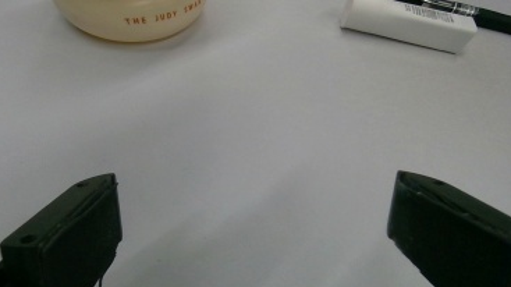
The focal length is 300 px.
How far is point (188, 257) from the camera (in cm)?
12.9
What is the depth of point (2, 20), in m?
0.202
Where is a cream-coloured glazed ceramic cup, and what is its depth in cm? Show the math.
Position in the image: (117, 20)
Edge pixels: (68, 20), (194, 20)
Size in pixels = 194 - 68 = 126 px
Actual size ≈ 7.7 cm
Distance from the camera = focal length · actual size / size in pixels = 300 · 7.7 / 126 = 18.3 cm
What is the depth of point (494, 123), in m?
0.185
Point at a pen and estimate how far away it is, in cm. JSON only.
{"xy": [492, 20], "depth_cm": 23.9}
